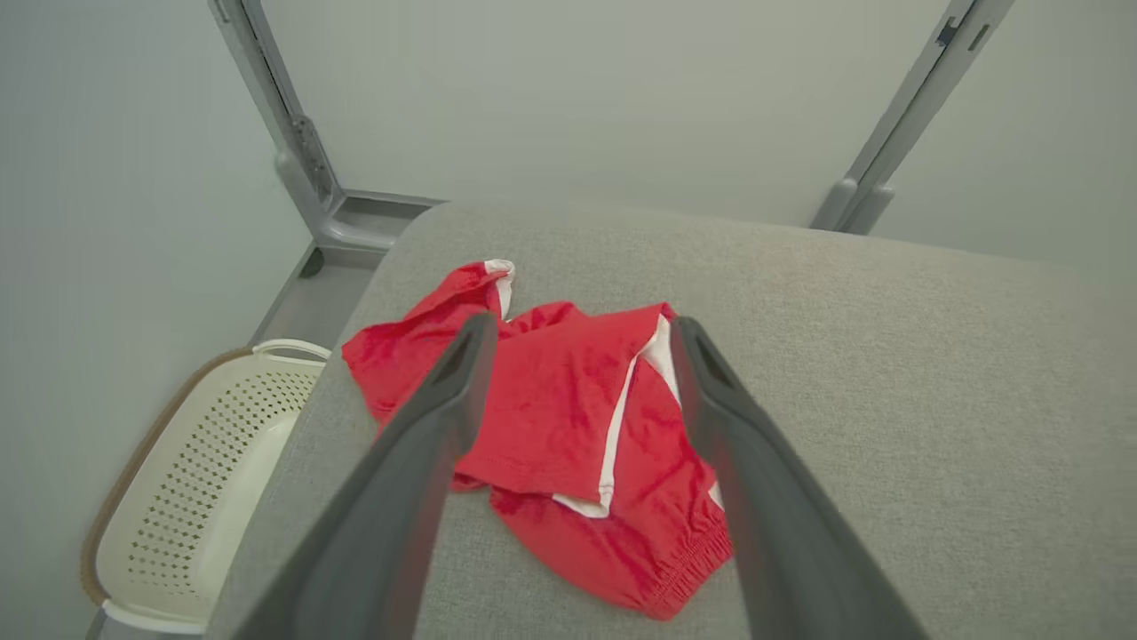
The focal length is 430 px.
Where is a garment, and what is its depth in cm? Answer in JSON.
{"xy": [551, 399], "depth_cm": 27.0}
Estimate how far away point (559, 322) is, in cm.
33.1
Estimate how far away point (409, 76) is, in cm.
68.9
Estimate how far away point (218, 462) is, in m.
0.568
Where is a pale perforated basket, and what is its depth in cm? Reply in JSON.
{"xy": [196, 471], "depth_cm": 53.4}
